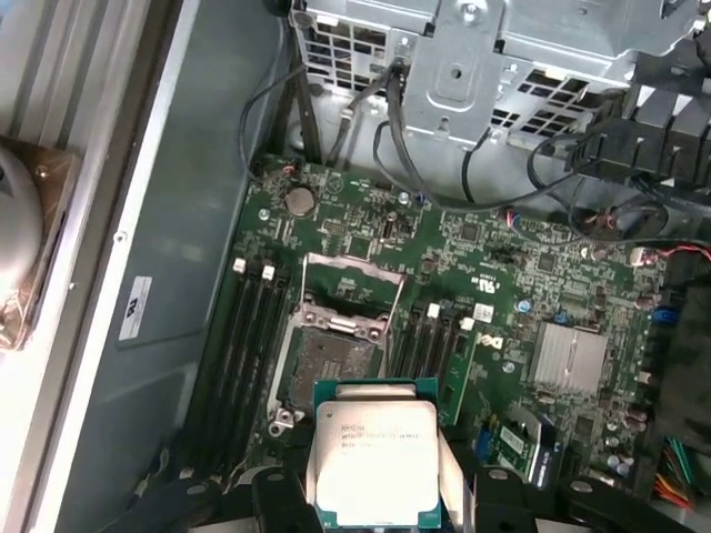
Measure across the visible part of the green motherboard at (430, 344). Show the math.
Physical size ≈ 30.2 cm
Edge pixels: (218, 301), (637, 386)
Size in pixels = √((637 - 218)² + (386 - 301)²) = 428 px
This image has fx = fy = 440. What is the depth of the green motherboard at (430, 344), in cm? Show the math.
Depth = focal length · physical size / size in pixels = 440 · 30.2 / 428 = 31.0 cm
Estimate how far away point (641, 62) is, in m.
0.236
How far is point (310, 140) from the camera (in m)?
0.328
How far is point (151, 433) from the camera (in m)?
0.269
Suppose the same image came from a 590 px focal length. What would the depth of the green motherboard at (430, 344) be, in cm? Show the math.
Depth = focal length · physical size / size in pixels = 590 · 30.2 / 428 = 41.6 cm
